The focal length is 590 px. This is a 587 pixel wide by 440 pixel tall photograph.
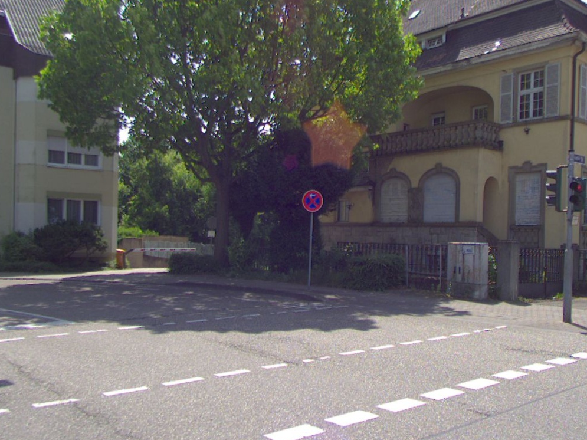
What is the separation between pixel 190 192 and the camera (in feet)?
170

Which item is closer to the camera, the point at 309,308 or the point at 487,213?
the point at 309,308

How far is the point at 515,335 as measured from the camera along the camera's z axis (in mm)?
10043

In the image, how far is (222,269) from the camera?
21461 millimetres

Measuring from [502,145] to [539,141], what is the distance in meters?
1.40

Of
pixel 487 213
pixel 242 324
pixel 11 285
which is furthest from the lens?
pixel 487 213

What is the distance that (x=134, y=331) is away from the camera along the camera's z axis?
10083mm

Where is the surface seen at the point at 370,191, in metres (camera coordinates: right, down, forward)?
(3.56, -1.23, 27.10)

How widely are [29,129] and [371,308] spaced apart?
63.6 feet

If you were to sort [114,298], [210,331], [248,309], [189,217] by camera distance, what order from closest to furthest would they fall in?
[210,331]
[248,309]
[114,298]
[189,217]

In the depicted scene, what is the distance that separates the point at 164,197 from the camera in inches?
2031

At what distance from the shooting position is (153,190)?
51223mm

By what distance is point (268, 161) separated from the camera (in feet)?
64.4

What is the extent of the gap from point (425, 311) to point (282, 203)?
729 centimetres

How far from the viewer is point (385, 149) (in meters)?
26.5

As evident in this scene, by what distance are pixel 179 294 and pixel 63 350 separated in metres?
8.12

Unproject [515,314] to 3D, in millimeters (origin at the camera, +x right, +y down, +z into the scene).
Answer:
(4880, 2008, 12883)

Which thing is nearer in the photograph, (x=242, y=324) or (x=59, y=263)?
(x=242, y=324)

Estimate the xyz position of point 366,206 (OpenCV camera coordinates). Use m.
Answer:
(3.40, -0.59, 27.27)

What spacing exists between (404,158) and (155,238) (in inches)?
906

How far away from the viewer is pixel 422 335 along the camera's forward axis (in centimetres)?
991

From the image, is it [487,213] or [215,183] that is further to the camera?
[487,213]

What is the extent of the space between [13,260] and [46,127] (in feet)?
21.2
